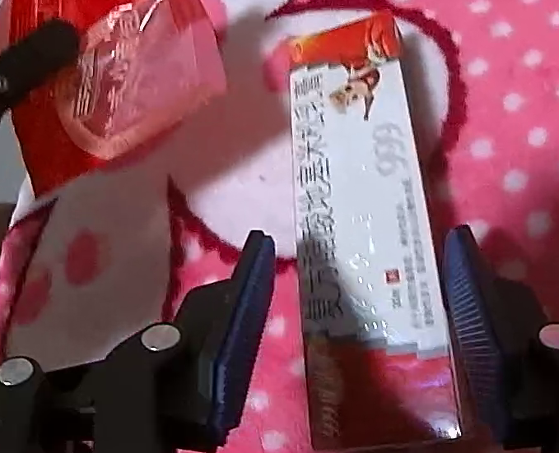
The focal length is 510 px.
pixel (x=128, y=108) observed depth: 0.17 metres
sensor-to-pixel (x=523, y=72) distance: 0.15 metres
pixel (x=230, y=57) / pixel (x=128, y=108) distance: 0.07 metres
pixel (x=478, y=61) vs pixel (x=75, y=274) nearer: pixel (x=478, y=61)
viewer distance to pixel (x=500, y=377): 0.07 metres
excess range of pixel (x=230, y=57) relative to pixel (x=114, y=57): 0.05 metres
